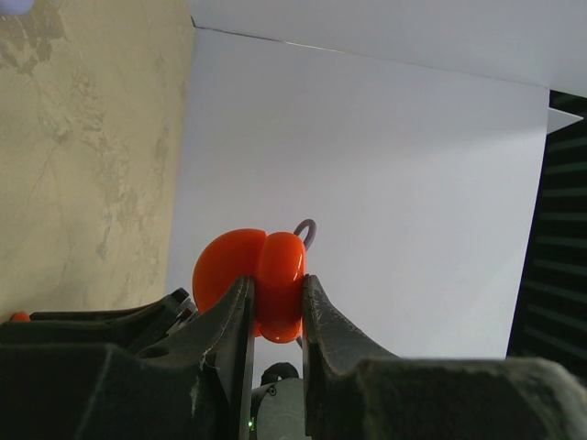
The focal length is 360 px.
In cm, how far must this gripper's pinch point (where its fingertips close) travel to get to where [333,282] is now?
72.4

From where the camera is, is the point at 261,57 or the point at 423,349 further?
the point at 423,349

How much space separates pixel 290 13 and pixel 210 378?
79.8 cm

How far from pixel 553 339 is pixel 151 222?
2.773 meters

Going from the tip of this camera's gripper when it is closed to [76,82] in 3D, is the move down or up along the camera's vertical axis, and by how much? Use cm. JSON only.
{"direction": "up", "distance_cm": 15.2}

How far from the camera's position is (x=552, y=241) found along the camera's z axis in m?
2.471

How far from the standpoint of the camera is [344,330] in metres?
0.088

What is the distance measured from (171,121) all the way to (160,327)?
1.678ft

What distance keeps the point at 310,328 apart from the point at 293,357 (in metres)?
0.825

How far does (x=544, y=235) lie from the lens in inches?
100.20

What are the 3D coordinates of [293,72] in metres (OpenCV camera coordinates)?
(-0.012, -0.353, 0.834)

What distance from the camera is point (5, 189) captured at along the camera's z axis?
0.793ft

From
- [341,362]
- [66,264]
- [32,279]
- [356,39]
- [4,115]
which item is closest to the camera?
[341,362]

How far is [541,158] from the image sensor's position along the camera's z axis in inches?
37.09

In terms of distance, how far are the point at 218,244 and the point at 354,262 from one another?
727 mm

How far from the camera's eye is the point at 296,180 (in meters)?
0.835

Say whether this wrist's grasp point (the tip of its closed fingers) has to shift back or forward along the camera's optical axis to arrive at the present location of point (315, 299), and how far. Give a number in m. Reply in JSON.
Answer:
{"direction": "back", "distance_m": 0.037}

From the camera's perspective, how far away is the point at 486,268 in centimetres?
92.3

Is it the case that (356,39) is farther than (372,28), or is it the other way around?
(356,39)

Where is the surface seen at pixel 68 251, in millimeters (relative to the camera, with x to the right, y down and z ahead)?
(-220, 27, 337)

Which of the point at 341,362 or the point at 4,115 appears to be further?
the point at 4,115

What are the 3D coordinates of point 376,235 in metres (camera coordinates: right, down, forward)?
(0.191, 0.029, 0.871)

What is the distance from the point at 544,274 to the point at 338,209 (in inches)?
93.72

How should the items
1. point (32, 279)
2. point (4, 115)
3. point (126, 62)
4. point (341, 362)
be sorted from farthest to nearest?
1. point (126, 62)
2. point (32, 279)
3. point (4, 115)
4. point (341, 362)

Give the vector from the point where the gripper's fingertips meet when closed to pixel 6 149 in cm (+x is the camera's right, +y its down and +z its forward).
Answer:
(-18.9, -7.4, 9.0)

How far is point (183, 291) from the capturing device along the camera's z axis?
0.305 meters

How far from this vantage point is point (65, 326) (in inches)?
9.79
